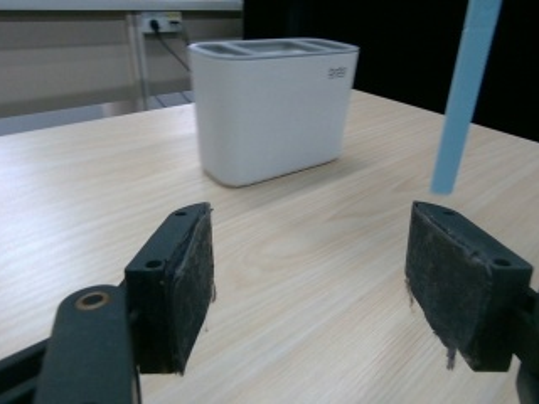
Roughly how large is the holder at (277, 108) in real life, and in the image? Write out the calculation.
True span ~ 14.5 cm
Edges: (196, 114), (348, 109)
Apparent span = sqrt((348 - 196)**2 + (114 - 109)**2) = 152 px
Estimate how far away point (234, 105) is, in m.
0.29
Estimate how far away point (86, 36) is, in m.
1.37
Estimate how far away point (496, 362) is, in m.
0.07
